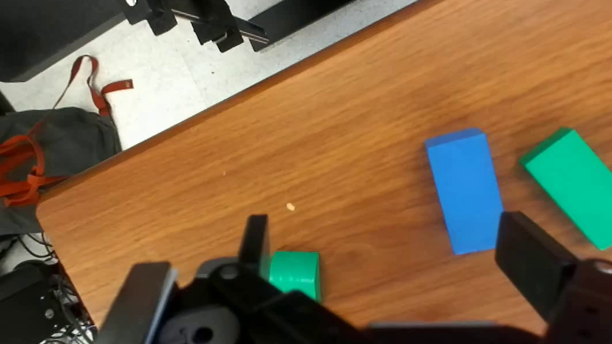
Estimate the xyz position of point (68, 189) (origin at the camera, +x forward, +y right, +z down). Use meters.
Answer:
(0.308, -0.171, 0.013)

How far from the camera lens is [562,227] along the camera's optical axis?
0.771 feet

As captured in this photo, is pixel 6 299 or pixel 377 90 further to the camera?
pixel 6 299

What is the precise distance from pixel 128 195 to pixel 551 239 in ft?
0.854

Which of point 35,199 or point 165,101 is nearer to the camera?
point 35,199

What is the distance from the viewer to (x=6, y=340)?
1113mm

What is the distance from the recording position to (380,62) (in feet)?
0.785

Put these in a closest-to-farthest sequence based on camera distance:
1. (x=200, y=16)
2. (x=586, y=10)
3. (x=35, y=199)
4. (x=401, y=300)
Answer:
(x=586, y=10), (x=401, y=300), (x=200, y=16), (x=35, y=199)

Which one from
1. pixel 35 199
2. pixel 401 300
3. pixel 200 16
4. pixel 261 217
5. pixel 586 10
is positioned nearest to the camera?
pixel 261 217

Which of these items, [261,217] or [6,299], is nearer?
[261,217]

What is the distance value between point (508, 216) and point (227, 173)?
17.6cm

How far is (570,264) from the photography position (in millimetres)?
122

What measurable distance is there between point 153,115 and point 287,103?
3.206ft

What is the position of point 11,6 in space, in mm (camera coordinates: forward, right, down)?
(313, -213, -120)

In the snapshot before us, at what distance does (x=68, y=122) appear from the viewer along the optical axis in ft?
3.660

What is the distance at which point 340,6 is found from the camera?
0.896 meters

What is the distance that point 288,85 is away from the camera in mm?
254

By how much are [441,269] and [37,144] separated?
38.70 inches

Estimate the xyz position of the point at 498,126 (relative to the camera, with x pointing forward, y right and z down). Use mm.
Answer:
(232, 106, -25)

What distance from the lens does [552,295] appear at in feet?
0.413

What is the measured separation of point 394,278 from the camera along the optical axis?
26.6 cm

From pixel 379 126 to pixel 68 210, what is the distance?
0.232m

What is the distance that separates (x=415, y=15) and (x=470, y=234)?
12.0 cm
